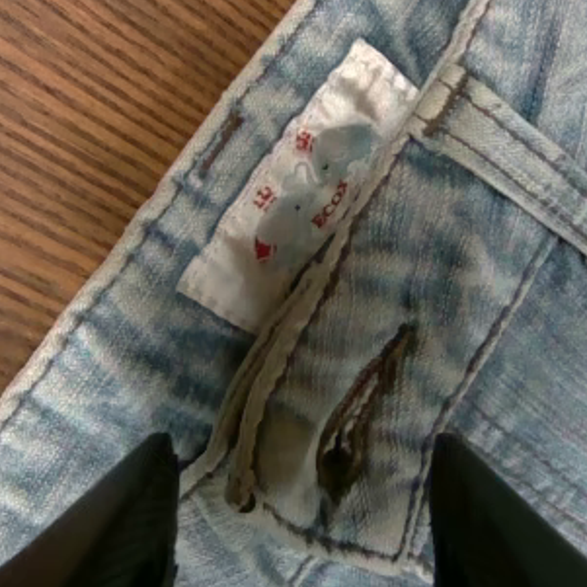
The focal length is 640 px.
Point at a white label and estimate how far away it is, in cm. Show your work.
Position in the image: (279, 221)
Opposite edges: (216, 313), (388, 63)
Size in the image = √((388 − 216)² + (313 − 63)²) = 303 px
Real size ≈ 5.5 cm
Depth = focal length × real size / size in the image = 640 × 5.5 / 303 = 11.6 cm
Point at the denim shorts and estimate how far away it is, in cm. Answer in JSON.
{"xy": [531, 227], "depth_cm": 12.9}
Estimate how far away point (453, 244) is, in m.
0.13
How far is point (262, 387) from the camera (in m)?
0.12
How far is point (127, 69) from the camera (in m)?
0.10
